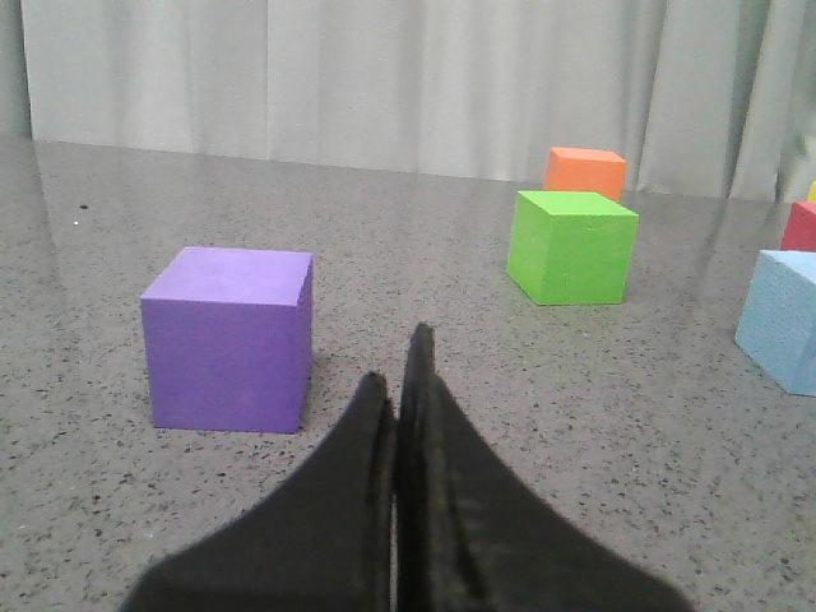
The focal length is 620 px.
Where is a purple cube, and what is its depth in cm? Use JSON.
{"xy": [231, 338], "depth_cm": 24.4}
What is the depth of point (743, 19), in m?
0.672
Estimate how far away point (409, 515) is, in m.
0.095
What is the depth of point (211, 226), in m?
0.512
